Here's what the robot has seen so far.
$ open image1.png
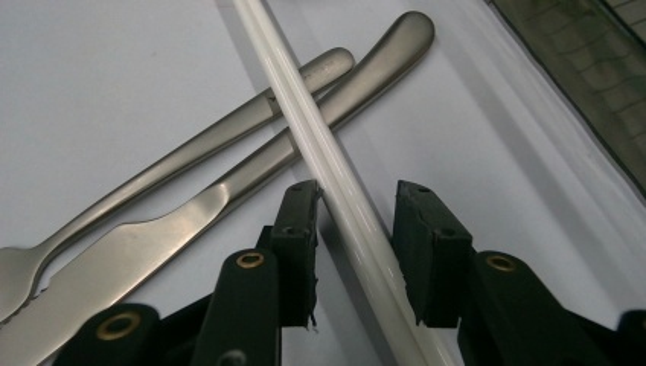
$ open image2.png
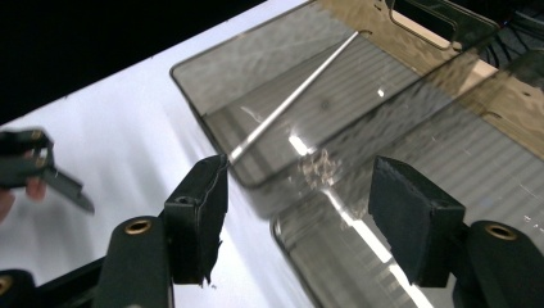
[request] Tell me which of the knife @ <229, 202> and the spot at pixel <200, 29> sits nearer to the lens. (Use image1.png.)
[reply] I'd say the knife @ <229, 202>.
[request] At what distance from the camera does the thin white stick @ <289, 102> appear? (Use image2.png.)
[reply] The depth is 32.0 centimeters.
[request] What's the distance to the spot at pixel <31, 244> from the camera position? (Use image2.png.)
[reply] 27.6 centimeters or so.
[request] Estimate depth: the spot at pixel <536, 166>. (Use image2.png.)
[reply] It's roughly 24.5 centimeters from the lens.
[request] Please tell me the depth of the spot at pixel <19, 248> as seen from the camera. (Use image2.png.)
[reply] About 27.5 centimeters.
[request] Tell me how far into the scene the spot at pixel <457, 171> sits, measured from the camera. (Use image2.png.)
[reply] The spot at pixel <457, 171> sits about 25.3 centimeters away.
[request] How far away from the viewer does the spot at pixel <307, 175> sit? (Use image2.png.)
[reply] Maybe 21.3 centimeters.
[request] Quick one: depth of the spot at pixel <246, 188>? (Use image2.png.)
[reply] Maybe 18.9 centimeters.
